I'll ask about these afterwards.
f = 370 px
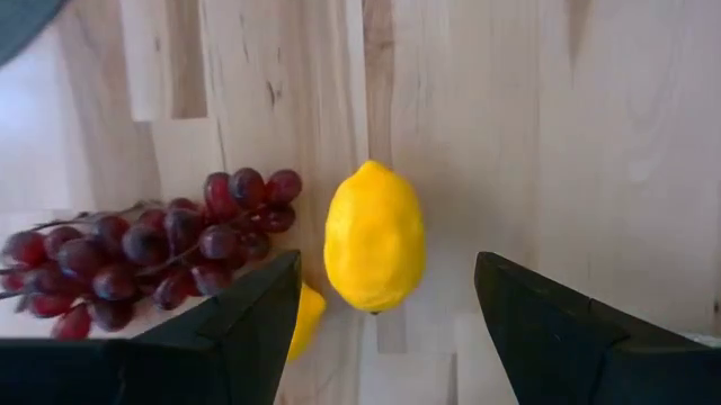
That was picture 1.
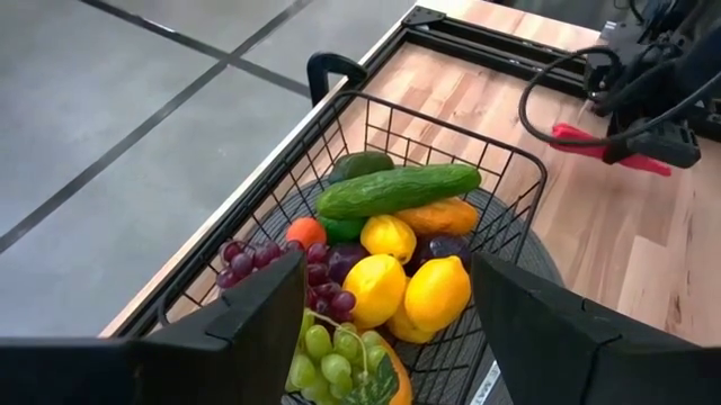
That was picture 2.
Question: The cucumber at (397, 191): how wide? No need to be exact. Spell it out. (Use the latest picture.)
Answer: Forty-one millimetres

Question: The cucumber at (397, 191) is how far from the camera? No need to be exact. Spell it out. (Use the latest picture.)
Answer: Three hundred fifty-three millimetres

